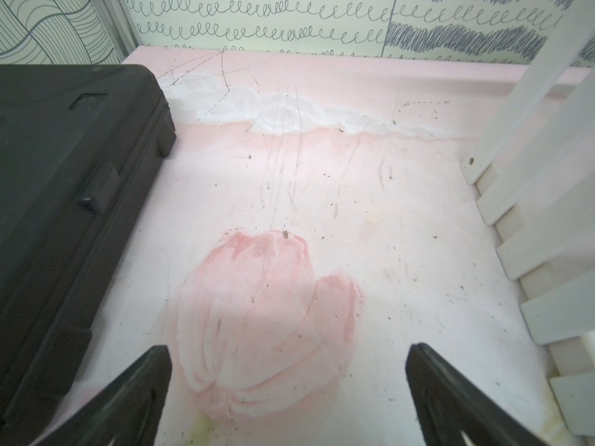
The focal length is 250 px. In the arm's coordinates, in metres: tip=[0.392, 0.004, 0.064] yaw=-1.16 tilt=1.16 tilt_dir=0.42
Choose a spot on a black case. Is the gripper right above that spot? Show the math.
Black case: pixel (33, 193)
Where the gripper would land: (292, 381)
Error right in the picture: about -0.124 m
Error up in the picture: about 0.065 m
Picture right, in the arm's axes = (cos(yaw), sin(yaw)) = (cos(-1.16), sin(-1.16)) = (0.399, -0.917)
Picture up, in the arm's axes = (-sin(yaw), cos(yaw)) = (0.917, 0.399)
Move = error right * picture right + error up * picture up = -0.124 * (0.399, -0.917) + 0.065 * (0.917, 0.399) = (0.010, 0.140) m
Target = tip + move = (0.392, 0.004) + (0.010, 0.140) = (0.402, 0.144) m
Length of the move = sqrt(0.010^2 + 0.140^2) = 0.140 m
Lined up (within 0.02 m)? 0.140 >= 0.02, so no
